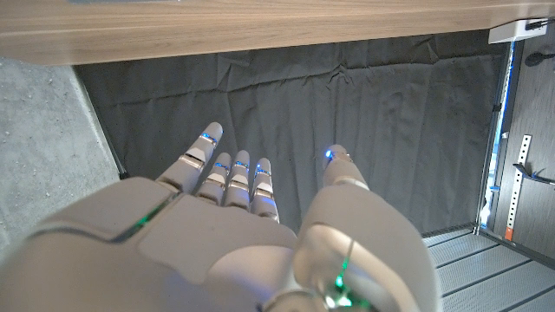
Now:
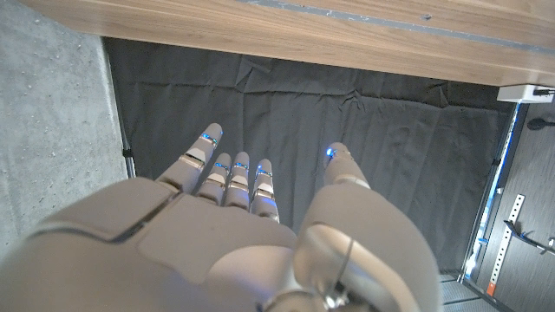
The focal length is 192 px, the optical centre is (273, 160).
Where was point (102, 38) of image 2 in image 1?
[73, 67]
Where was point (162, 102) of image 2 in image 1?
[148, 119]
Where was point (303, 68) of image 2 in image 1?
[283, 53]
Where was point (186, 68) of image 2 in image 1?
[165, 79]
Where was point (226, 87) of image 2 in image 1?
[209, 90]
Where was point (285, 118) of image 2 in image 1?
[274, 108]
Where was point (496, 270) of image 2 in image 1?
[511, 215]
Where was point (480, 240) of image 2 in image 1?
[492, 188]
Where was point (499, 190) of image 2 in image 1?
[504, 134]
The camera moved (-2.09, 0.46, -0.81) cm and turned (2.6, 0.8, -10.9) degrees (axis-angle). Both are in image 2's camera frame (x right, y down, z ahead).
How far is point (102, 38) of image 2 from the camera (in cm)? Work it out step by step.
Match in image 1: (73, 67)
Lens distortion: small, but non-square pixels can throw off triangulation
Depth by eye ~ 49.1 cm
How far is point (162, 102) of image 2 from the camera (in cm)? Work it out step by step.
Match in image 1: (148, 119)
Lens distortion: small
With the camera's turn undone = (148, 119) rotated by (-2.6, -0.8, 10.9) degrees = (155, 105)
Disparity in x = 155 - 162 = -7 px, too small to triangulate
Depth by eye ~ 60.0 cm
